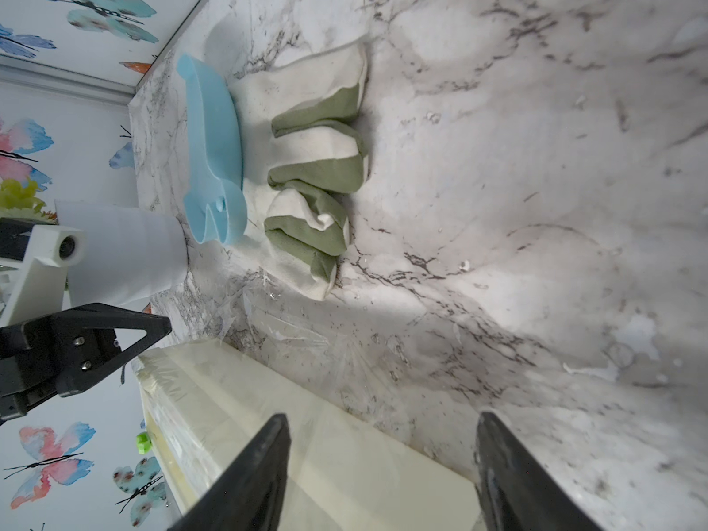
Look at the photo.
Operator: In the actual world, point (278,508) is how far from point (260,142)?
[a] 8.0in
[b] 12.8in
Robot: a
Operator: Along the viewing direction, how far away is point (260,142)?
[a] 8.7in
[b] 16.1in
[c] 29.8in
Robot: a
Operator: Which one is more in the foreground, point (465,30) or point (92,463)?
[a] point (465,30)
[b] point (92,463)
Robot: a
